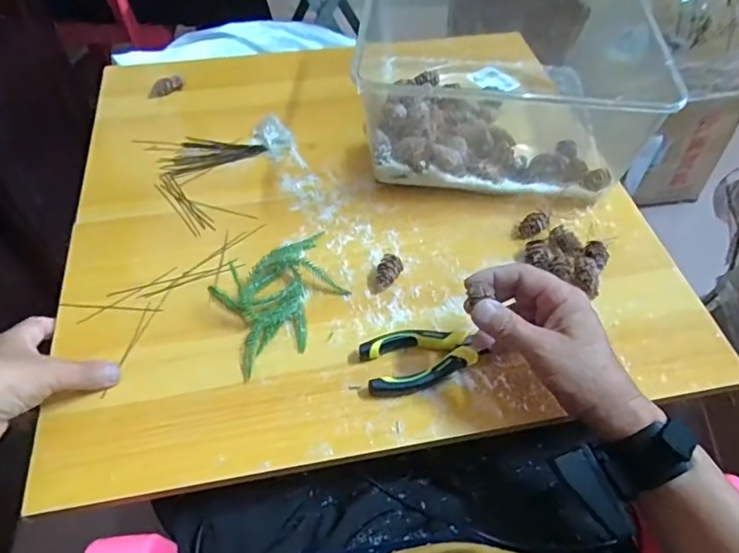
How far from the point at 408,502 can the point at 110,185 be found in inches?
17.76

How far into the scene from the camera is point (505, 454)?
1.698ft

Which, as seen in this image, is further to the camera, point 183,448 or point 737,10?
point 737,10

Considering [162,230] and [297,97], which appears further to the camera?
[297,97]

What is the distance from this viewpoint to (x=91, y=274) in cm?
53.0

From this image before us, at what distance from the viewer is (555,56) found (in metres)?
1.004

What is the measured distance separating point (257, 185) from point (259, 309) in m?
0.174

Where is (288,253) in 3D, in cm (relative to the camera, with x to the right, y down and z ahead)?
(-7.7, -2.2, 52.2)

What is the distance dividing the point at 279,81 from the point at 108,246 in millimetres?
324

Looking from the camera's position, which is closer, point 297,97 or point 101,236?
point 101,236

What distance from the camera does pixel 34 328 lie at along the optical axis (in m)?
0.473

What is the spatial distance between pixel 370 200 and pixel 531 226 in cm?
17.3

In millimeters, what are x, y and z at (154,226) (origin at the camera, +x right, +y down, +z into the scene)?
(-223, -52, 570)

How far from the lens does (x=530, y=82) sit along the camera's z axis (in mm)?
727

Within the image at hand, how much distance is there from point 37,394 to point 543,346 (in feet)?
1.226

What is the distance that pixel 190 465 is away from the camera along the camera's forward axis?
422 mm

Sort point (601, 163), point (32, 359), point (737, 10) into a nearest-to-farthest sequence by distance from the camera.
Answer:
point (32, 359)
point (601, 163)
point (737, 10)

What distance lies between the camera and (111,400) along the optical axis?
448mm

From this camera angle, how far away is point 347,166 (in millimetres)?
637

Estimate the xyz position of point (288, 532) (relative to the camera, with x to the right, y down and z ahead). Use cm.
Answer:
(-6.6, 20.8, 44.2)

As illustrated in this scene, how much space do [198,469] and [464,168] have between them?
0.393m

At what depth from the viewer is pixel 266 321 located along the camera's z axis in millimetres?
490

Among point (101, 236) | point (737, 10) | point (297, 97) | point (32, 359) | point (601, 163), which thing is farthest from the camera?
point (737, 10)
